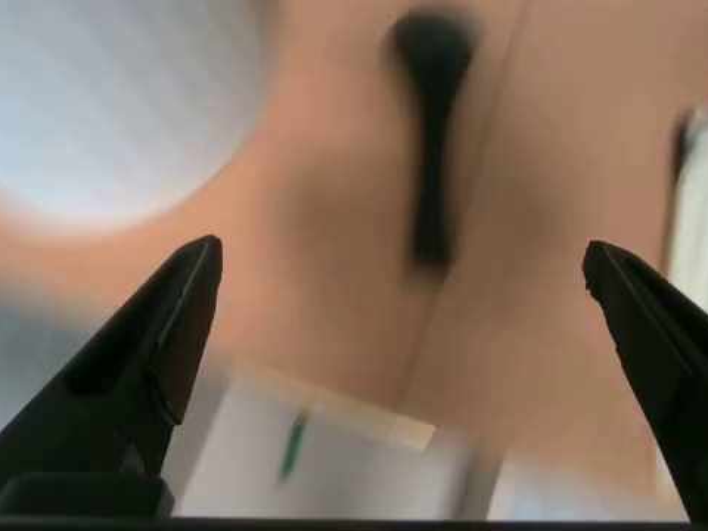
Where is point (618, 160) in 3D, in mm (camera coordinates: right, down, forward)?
(128, -51, 227)

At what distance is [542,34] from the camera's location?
255 mm

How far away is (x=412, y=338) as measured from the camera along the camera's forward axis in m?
0.208

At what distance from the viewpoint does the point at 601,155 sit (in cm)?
22.9

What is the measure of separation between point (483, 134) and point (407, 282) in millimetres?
85

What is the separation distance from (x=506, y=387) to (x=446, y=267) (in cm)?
5.7

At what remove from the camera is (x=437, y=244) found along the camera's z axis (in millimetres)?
219

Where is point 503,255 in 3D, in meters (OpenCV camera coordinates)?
(0.068, -0.004, 0.216)

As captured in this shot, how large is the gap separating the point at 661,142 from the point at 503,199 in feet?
0.279

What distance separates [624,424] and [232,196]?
19.9 centimetres

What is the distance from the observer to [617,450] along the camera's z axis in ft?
0.625

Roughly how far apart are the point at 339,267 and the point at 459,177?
0.236 ft

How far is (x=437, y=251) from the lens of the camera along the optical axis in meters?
0.218

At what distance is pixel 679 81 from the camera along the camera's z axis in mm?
238

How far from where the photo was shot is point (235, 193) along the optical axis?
0.755 feet

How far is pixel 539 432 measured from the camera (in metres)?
0.194

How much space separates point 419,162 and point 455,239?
0.042 m

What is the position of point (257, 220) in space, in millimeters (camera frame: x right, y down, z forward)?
(-45, -21, 228)
